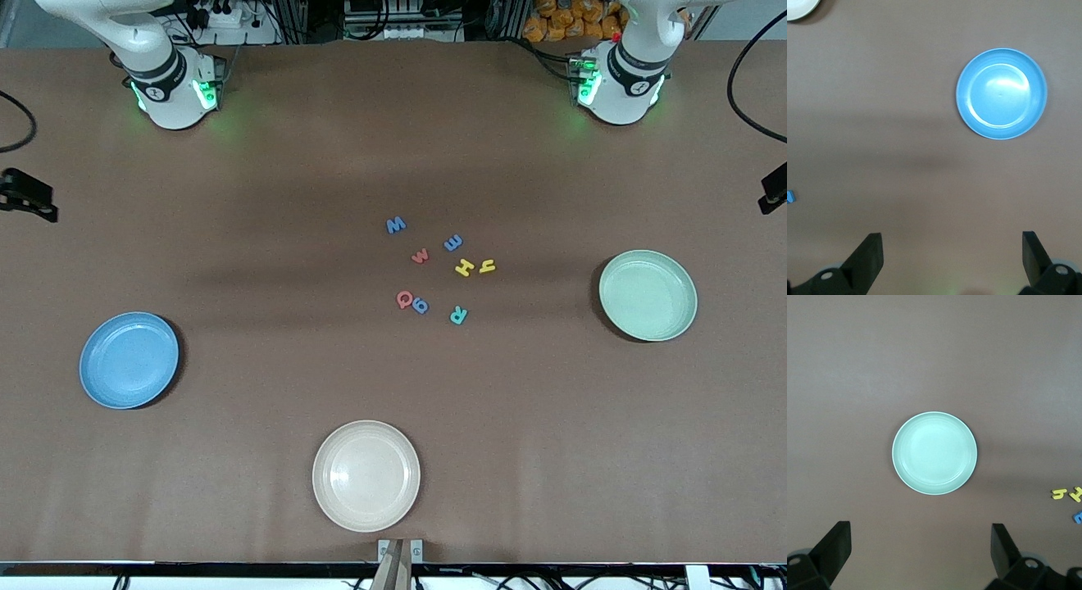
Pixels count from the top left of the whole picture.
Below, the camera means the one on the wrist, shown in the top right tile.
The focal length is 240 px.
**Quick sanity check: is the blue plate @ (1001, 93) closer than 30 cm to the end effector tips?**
No

